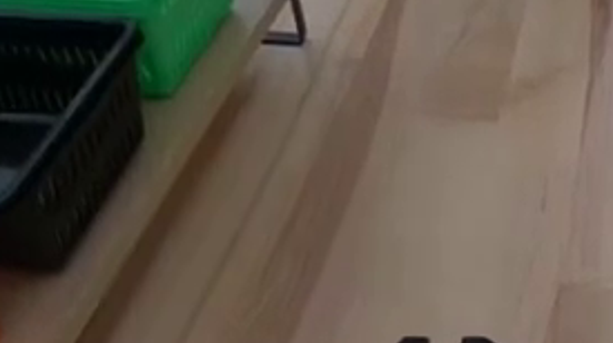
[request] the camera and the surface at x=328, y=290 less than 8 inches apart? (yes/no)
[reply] no
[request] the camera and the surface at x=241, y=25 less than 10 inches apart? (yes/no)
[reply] no
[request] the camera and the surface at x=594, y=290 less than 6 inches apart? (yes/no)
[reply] no
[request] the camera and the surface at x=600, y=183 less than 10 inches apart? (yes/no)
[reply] no
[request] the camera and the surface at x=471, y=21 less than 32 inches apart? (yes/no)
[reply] yes
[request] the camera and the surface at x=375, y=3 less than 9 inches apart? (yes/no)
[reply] no
